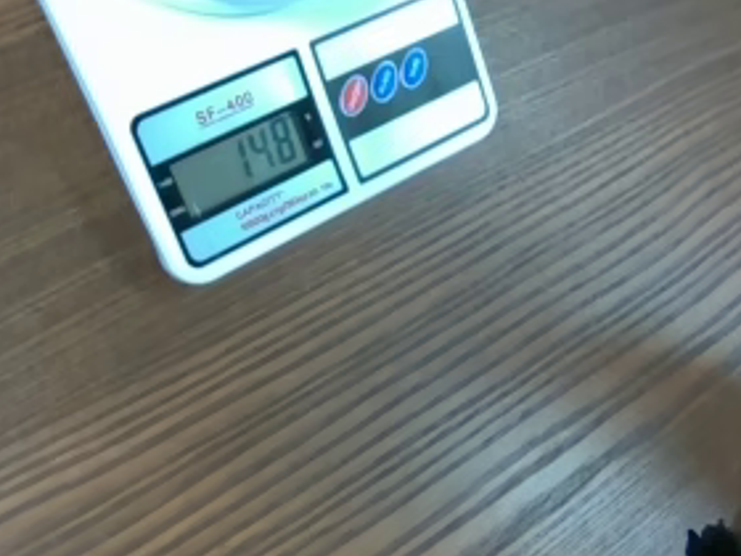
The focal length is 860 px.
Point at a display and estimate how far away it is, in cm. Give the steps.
Location: (260, 154)
Edges: (183, 192), (300, 136)
Span in the image = sqrt((300 - 183)**2 + (192 - 136)**2) = 130 px
Physical span ~ 4.7 cm
Distance from the camera = focal length * physical span / span in the image = 860 * 4.7 / 130 = 31.1 cm
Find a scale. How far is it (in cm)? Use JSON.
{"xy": [276, 104], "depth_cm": 30.3}
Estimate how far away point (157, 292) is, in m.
0.305
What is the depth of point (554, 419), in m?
0.378
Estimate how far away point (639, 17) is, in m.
0.403
